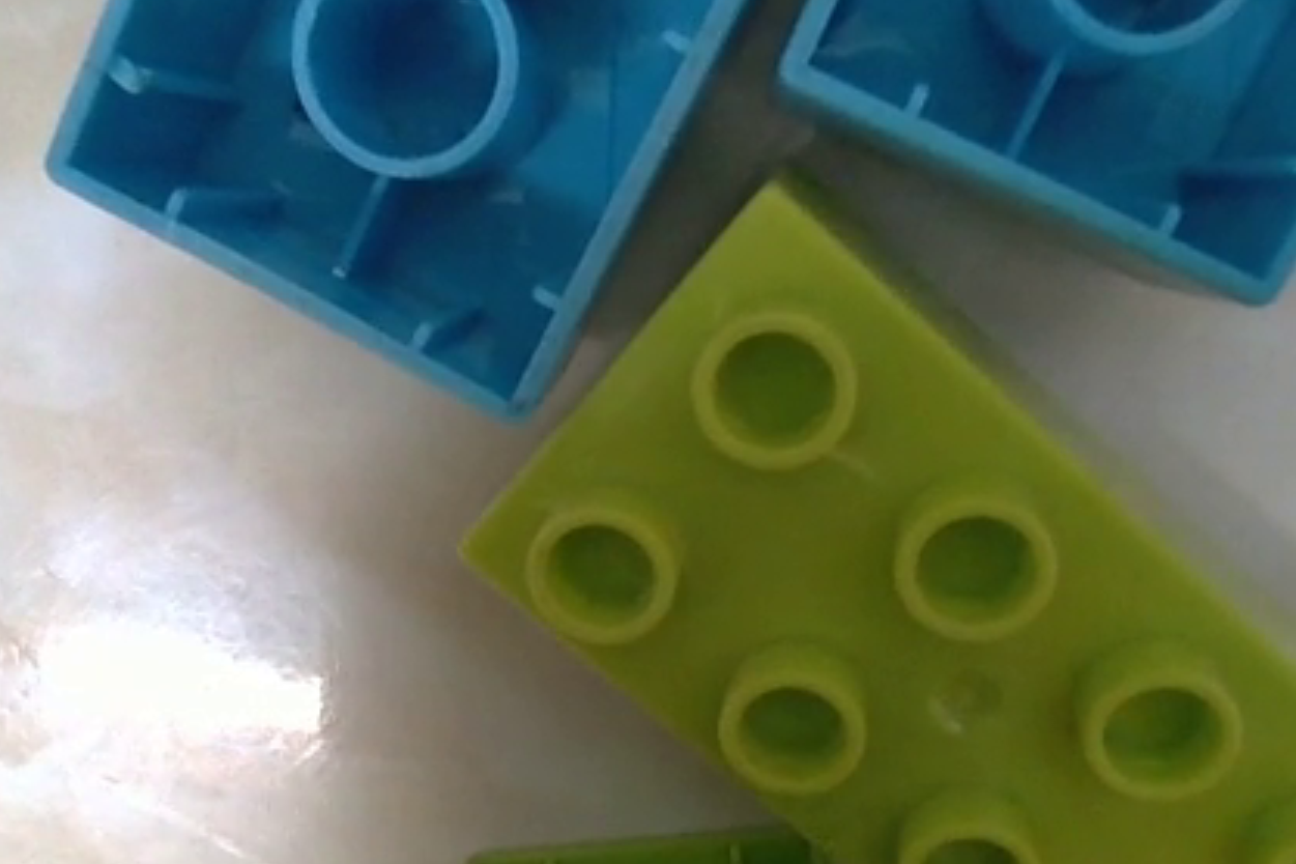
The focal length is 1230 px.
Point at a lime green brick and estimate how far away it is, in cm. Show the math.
Position in the image: (812, 526)
Endpoints: (840, 858), (1130, 509)
Span in pixels = √((1130 - 840)² + (858 - 509)²) = 454 px
Physical span ≈ 3.1 cm
Distance from the camera = focal length × physical span / span in pixels = 1230 × 3.1 / 454 = 8.4 cm
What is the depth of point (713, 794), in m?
0.106
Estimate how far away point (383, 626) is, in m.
0.103
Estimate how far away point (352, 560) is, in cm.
10.1
